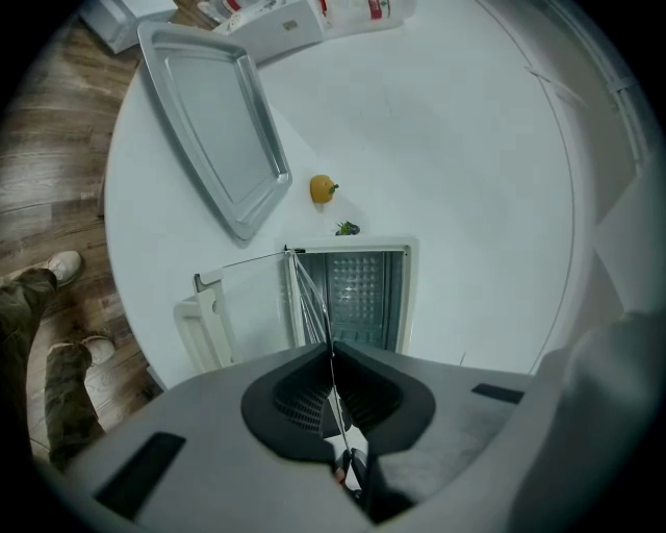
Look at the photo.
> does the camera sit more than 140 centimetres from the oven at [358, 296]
No.
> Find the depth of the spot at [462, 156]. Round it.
43 centimetres.
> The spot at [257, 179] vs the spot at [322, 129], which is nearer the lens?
The spot at [257, 179].
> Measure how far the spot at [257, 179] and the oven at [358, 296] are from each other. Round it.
46 centimetres.
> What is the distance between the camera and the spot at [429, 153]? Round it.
47 centimetres.
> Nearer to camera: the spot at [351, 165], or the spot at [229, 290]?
The spot at [229, 290].
